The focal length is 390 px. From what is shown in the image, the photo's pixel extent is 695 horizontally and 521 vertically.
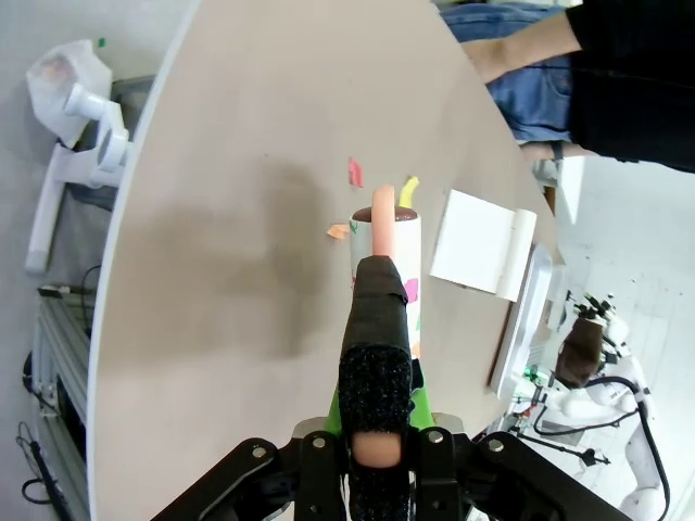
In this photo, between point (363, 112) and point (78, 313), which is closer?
point (363, 112)

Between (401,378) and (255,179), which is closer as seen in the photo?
(401,378)

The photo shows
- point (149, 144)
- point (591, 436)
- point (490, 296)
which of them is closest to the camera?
point (149, 144)

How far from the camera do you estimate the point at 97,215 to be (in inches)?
34.11

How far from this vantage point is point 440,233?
43.4cm

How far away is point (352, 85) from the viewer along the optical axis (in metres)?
0.27

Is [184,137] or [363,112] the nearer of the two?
[184,137]

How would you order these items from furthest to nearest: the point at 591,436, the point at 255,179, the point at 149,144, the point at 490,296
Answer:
the point at 591,436
the point at 490,296
the point at 255,179
the point at 149,144

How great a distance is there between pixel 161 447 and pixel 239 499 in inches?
6.41

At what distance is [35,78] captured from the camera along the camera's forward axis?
0.59 m

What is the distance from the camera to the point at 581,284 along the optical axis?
136.97 inches

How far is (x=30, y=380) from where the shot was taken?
28.01 inches

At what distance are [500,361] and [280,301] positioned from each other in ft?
2.15

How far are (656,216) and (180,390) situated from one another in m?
4.28

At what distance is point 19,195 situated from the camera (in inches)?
26.51

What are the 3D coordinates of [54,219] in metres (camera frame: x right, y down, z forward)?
(-0.696, -0.110, 0.750)

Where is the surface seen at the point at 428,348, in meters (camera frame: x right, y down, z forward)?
(0.100, 0.104, 0.483)

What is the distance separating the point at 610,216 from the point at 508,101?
11.897ft

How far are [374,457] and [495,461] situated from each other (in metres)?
0.03

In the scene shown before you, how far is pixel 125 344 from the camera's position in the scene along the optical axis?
181mm

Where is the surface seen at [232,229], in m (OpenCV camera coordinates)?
(-0.067, -0.021, 0.223)

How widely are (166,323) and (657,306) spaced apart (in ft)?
13.37

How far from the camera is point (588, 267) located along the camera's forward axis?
3.48m
